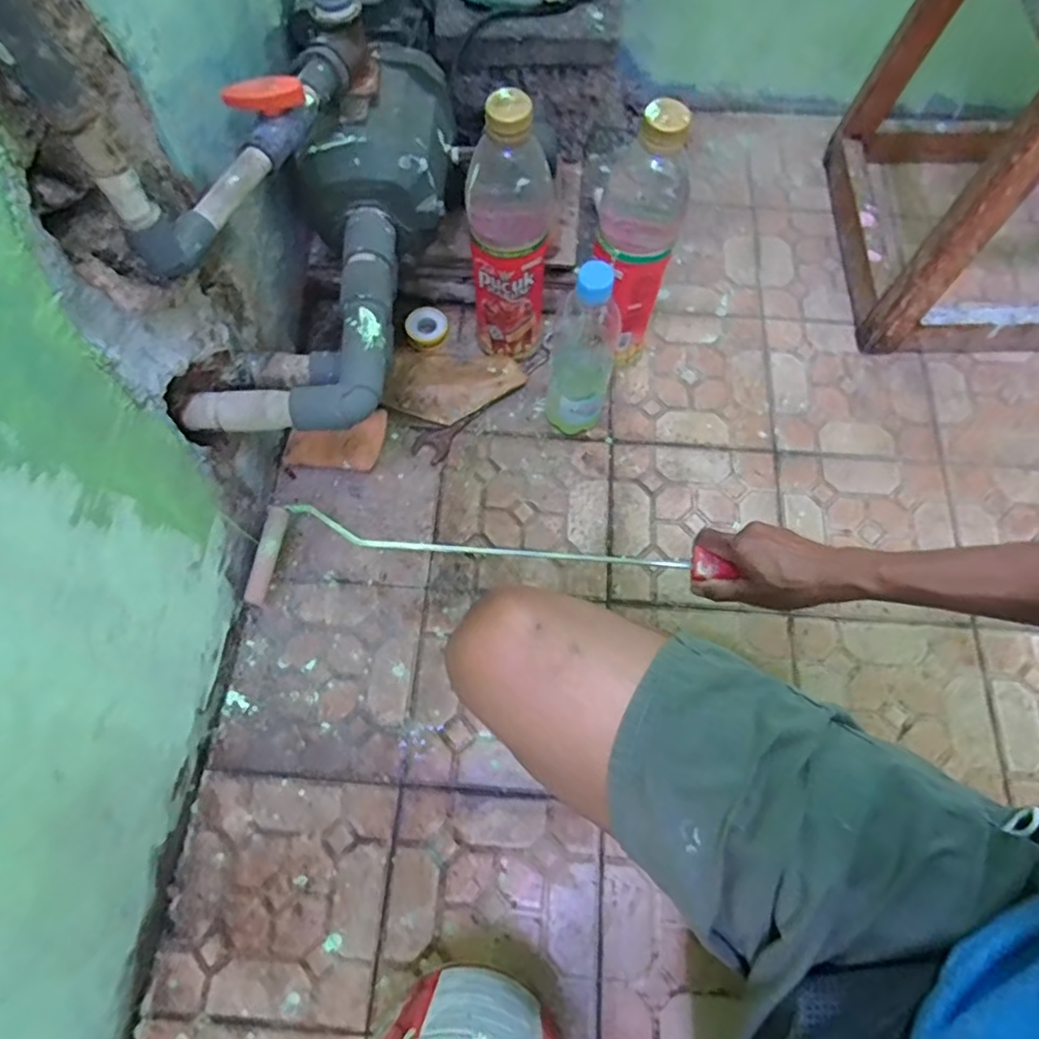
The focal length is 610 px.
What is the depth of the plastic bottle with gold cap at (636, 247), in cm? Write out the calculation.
Opposite edges: (690, 112), (619, 338)
Real span ≈ 25.2 cm
Span in the image = √((690 − 619)² + (338 − 112)²) = 237 px
Distance from the camera = focal length × real span ÷ span in the image = 610 × 25.2 ÷ 237 = 64.9 cm
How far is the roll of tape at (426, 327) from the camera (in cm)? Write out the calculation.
Opposite edges: (404, 327), (449, 327)
Real span ≈ 5.8 cm
Span in the image = 449 − 404 = 45 px
Distance from the camera = focal length × real span ÷ span in the image = 610 × 5.8 ÷ 45 = 78.6 cm
